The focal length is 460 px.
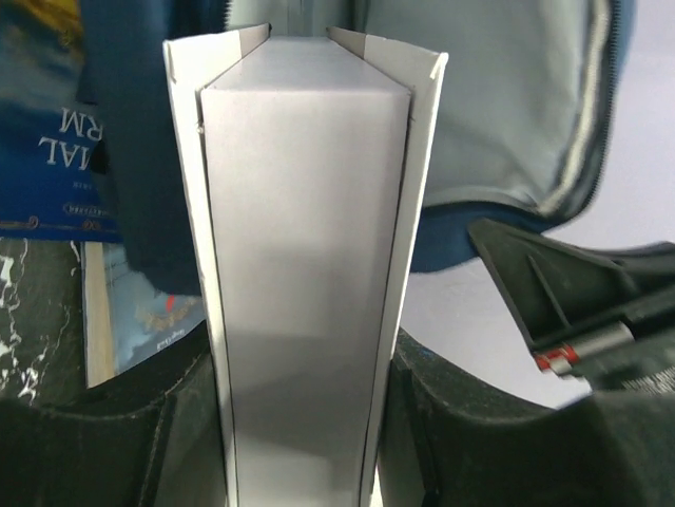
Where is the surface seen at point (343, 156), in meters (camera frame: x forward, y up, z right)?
(0.081, 0.017, 0.001)

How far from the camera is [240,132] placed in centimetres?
7.8

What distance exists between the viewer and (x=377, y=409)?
10.7 centimetres

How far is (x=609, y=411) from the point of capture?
36mm

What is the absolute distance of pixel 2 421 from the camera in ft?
0.121

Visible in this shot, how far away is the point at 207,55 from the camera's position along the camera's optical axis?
8.3 centimetres

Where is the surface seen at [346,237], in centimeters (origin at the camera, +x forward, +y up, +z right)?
(8.8, 0.3, 0.2)

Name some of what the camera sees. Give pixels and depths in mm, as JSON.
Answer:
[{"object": "blue book", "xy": [29, 158], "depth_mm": 237}]

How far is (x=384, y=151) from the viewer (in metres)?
0.081

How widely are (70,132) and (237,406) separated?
8.91 inches

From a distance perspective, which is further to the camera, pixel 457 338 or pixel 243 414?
pixel 457 338

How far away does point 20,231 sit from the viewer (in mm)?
237

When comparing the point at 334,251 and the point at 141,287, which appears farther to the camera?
the point at 141,287

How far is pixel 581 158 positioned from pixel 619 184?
448mm

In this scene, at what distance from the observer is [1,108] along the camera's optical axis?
0.728 feet

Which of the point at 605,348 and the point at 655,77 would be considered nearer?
the point at 605,348

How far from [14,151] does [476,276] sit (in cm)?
61.8

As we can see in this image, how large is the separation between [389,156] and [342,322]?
36 mm
